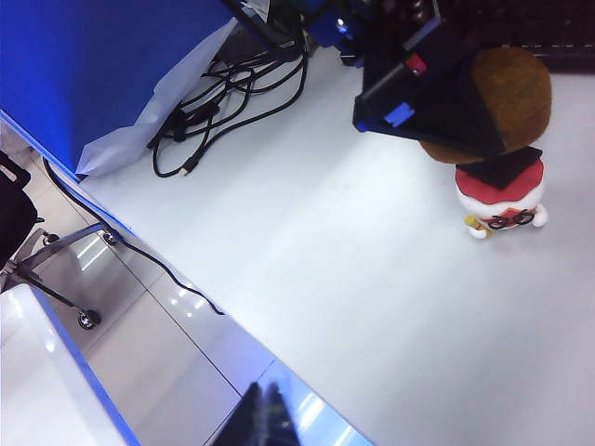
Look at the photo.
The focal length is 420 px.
Find the left/right offset of the kiwi seen at (516, 85) relative to the tips of the gripper. 10.8 cm right.
How far in front of the end effector tip, along its axis, is the kiwi seen at (516, 85)? 14.8 cm.
